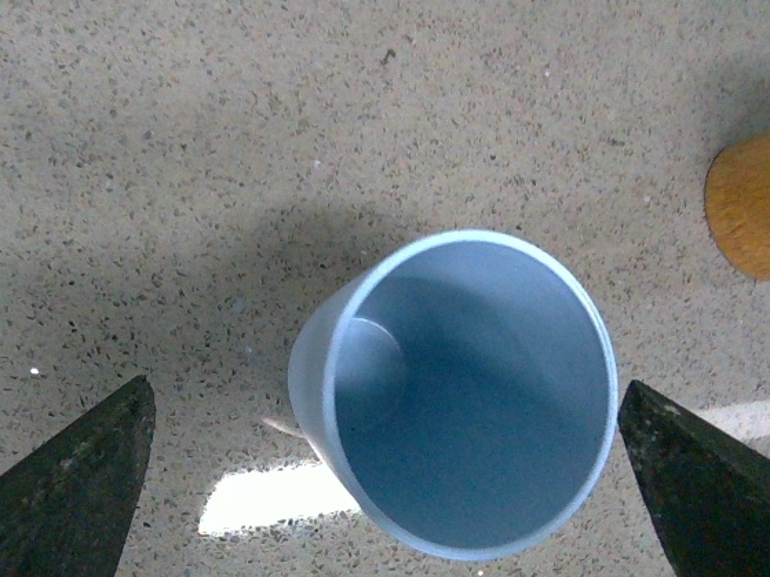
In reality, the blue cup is 7.1 centimetres wide.
